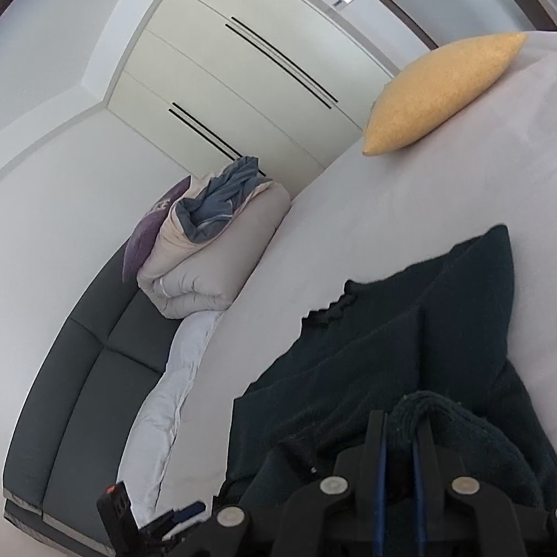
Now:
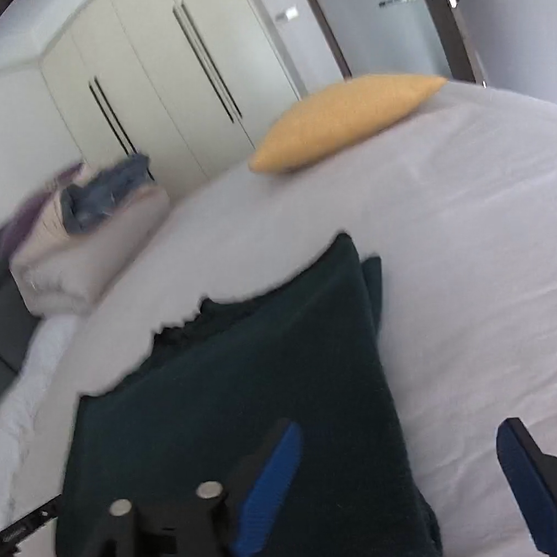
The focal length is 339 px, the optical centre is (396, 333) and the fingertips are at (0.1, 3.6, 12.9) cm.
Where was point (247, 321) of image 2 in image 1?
[391, 299]
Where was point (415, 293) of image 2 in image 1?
[545, 260]
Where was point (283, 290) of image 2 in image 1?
[424, 266]
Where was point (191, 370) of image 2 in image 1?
[341, 351]
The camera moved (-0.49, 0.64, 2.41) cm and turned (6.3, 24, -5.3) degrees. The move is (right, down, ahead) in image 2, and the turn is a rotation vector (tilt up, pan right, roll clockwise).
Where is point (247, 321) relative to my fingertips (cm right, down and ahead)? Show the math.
Match in image 1: (391, 299)
Lens distortion: small
Without the rotation = (391, 299) rotated by (-6.3, -24, 5.3) degrees = (241, 328)
Shift in y = 328 - 321 = 7 px, too small to triangulate
Depth by eye ≈ 29.7 cm
Right of the camera ≈ -14.0 cm
Down from the camera ≈ -1.1 cm
From the fingertips = (right, down, depth) - fingertips = (-14.0, -1.1, 29.7) - (0.1, 3.6, 12.9) = (-14.1, -4.7, 16.8) cm
Between the fingers? no
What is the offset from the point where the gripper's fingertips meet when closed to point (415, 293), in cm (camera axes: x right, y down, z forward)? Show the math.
Match in image 1: (545, 260)
Lens distortion: too large to triangulate
Depth by eye ≈ 25.5 cm
Right of the camera = (x - centre x) · depth / focal length = (415 - 396) · 25.5 / 339 = 1.4 cm
Down from the camera = (y - centre y) · depth / focal length = (293 - 333) · 25.5 / 339 = -3.0 cm
From the fingertips = (right, down, depth) - fingertips = (1.4, -3.0, 25.5) - (0.1, 3.6, 12.9) = (1.3, -6.6, 12.6) cm
Between the fingers? no
